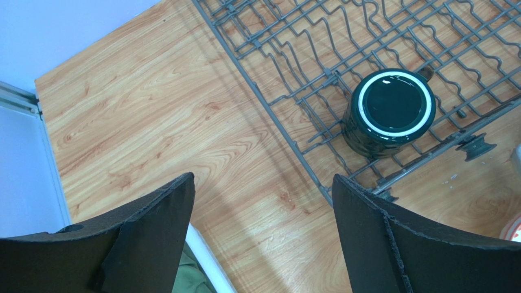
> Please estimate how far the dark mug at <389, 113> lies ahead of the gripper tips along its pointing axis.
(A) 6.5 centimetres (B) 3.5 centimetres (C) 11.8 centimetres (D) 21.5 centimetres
(C)
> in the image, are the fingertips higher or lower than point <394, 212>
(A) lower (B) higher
(B)
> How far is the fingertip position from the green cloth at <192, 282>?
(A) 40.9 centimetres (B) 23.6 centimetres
(B)
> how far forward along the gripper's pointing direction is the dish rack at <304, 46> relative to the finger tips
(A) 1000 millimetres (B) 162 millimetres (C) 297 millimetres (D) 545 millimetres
(C)
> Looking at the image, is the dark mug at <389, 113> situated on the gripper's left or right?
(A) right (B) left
(A)
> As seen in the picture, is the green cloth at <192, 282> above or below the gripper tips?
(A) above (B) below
(B)
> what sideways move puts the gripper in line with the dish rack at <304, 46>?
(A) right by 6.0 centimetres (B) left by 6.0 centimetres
(A)
